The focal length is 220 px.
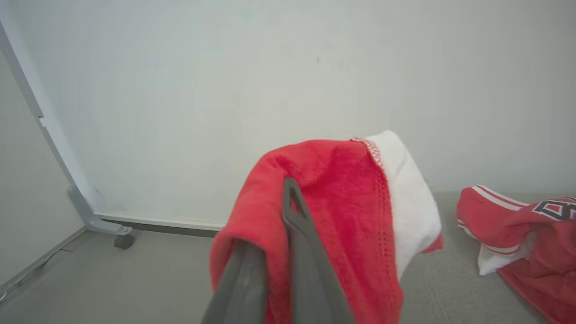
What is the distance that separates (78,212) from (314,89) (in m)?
0.974

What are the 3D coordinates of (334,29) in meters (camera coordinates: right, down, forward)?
(0.100, -0.325, 0.463)

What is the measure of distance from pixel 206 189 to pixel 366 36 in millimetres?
628

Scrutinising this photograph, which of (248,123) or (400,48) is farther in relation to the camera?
(248,123)

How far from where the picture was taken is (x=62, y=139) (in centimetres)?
73.8

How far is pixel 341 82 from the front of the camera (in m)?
0.509

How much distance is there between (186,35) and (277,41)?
23.2 cm

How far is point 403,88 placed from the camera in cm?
48.7

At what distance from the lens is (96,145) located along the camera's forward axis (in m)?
0.744

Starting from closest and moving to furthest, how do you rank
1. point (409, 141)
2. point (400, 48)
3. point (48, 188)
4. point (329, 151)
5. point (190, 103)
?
point (329, 151) → point (400, 48) → point (409, 141) → point (190, 103) → point (48, 188)

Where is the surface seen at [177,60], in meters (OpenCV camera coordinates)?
(-0.290, -0.314, 0.561)

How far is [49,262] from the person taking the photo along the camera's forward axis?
2.534 feet

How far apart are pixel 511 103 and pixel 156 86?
88.1 cm

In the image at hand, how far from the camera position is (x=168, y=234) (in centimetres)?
88.1

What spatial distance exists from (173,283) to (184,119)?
1.697 feet

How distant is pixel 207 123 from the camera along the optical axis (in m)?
0.628

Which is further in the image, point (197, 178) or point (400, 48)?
point (197, 178)

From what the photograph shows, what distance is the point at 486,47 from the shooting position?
41.8cm

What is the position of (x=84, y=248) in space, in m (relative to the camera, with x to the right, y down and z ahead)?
(-0.810, 0.271, 0.836)

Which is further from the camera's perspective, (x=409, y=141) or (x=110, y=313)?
(x=110, y=313)

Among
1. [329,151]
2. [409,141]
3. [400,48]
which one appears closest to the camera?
[329,151]

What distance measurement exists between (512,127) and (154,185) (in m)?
1.050

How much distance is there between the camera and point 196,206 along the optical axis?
788 mm
